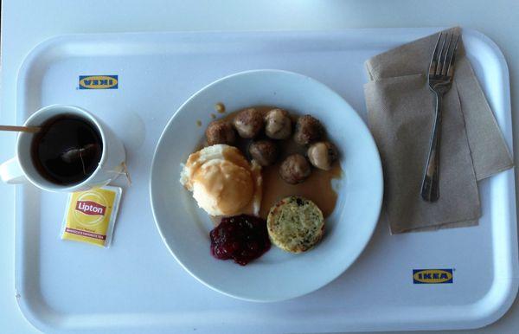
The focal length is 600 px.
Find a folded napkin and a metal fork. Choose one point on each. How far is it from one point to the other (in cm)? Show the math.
Folded napkin: at (413, 137), depth ≈ 69.6 cm
Metal fork: at (439, 88), depth ≈ 70.0 cm
Offset in the image plane ≈ 6.5 cm
Depth offset = 70.0 − 69.6 = 0.4 cm
Distance = √(offset in the image plane² + depth offset²) = √(6.5² + 0.4²) = 6.5 cm
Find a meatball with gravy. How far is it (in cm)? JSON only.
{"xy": [323, 155], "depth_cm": 66.9}
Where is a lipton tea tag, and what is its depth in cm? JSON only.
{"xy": [92, 215], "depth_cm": 69.8}
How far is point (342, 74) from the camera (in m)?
0.715
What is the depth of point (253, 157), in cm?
69.0
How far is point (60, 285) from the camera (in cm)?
70.1
